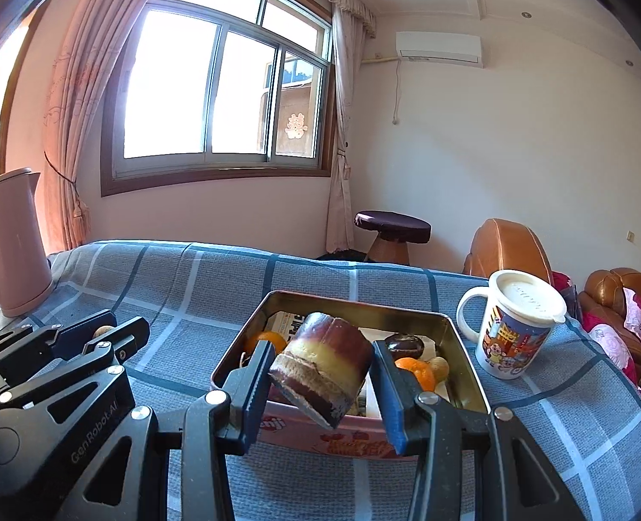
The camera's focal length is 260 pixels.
The range from the camera to the checked cloth @ (188,279) is 12.6 inches.
Relative to the camera, the tin box @ (466,356) sits at a depth of 7.7 inches.
The distance from the camera to the dark fruit @ (404,343) comes out to 9.4 inches.
A straight line from the dark fruit @ (404,343) to the tin box @ (466,356) would be 2.5 inches long.
From the sugarcane segment @ (323,369) to the checked cloth @ (188,279) it is 11.5 inches.
The sugarcane segment @ (323,369) appears at a camera distance of 3.4 inches.
